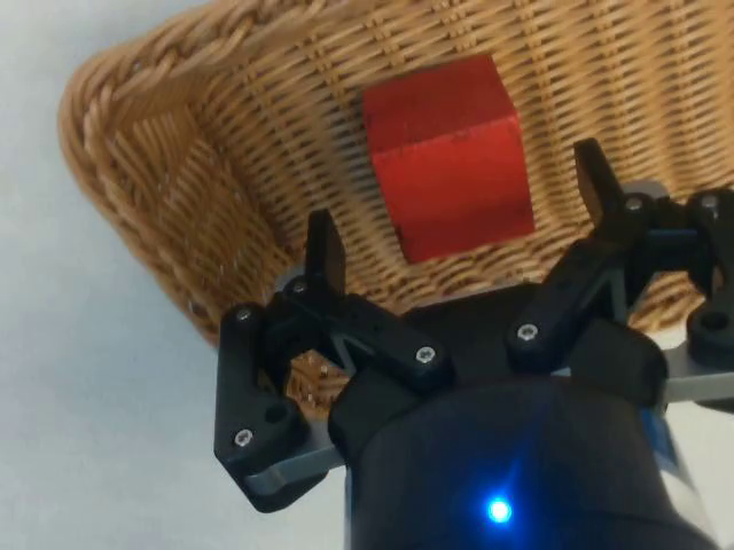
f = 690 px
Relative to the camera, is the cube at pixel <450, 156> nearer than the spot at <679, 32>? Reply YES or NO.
YES.
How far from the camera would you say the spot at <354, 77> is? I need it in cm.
26.2 cm.
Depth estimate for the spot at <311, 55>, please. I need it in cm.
25.5 cm.
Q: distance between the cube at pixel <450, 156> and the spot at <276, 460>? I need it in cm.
11.9 cm.
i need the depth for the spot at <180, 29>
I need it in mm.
203 mm.
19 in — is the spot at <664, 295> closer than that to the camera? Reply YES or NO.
YES.
